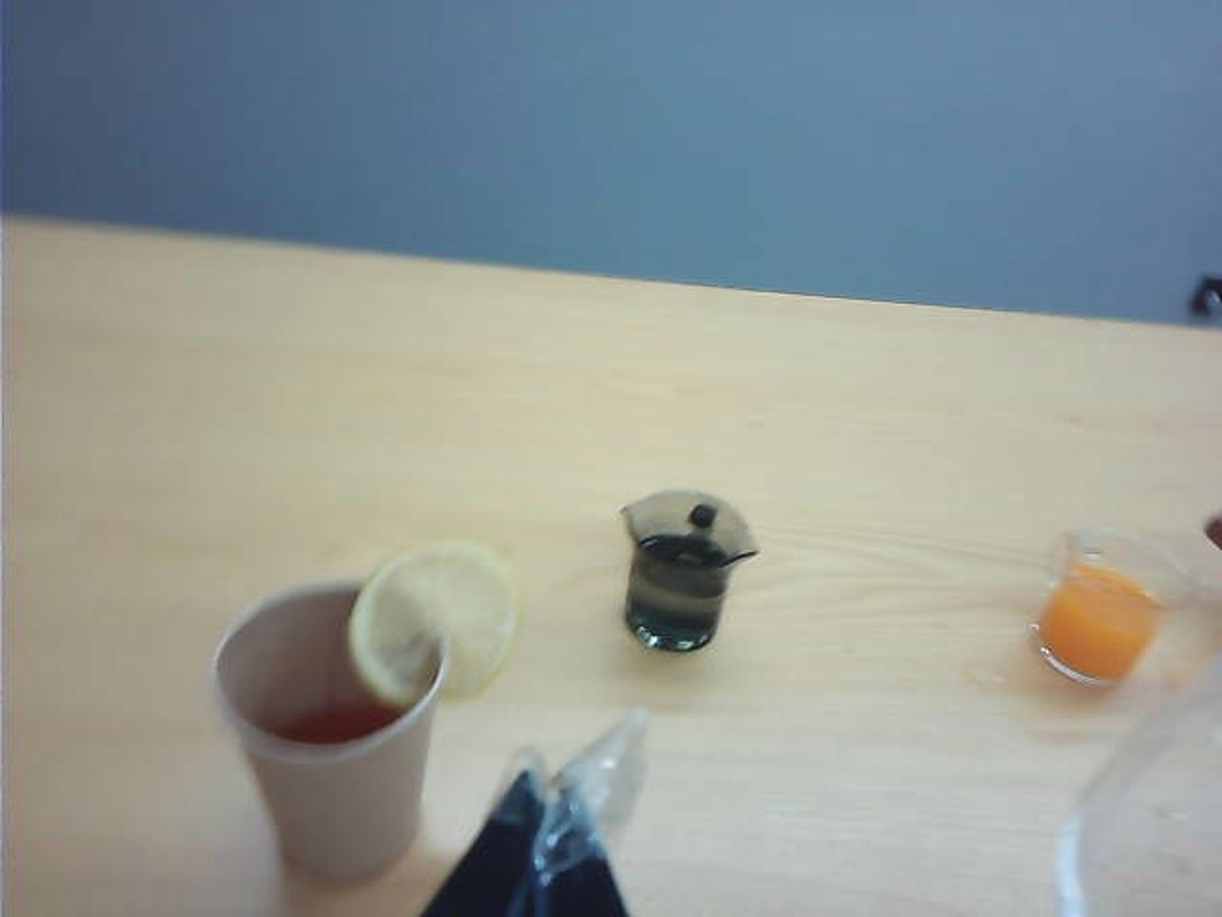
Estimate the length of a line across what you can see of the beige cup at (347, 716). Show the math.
True span ~ 10.7 cm
Opposite edges: (292, 589), (404, 847)
Span in the image = sqrt((404 - 292)**2 + (847 - 589)**2) = 281 px
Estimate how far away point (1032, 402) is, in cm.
68.3
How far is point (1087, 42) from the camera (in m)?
1.63
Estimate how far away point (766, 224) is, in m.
1.80
